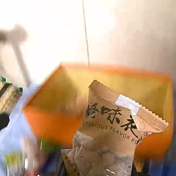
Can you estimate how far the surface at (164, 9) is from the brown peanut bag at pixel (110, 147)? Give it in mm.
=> 414 mm
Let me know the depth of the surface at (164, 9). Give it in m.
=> 0.380 m
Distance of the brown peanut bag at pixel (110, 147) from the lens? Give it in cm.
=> 9.7 cm
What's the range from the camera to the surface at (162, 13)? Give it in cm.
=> 38.8 cm
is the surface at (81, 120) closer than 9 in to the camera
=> No
